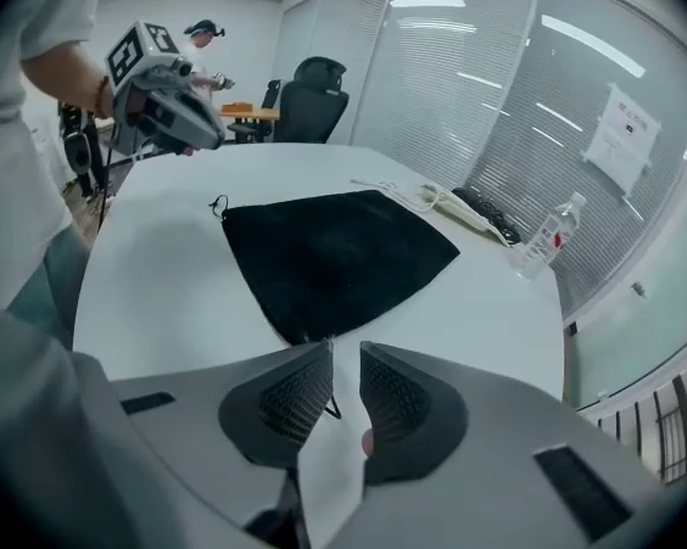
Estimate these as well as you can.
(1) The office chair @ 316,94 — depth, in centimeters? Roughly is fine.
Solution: Somewhere near 65 centimeters.
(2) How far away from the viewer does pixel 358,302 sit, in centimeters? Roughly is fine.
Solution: About 20 centimeters from the camera.
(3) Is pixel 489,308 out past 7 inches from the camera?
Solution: Yes.
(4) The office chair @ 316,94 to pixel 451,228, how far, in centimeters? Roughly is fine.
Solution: It's about 91 centimeters.
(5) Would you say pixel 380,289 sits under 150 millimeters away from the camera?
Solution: No.
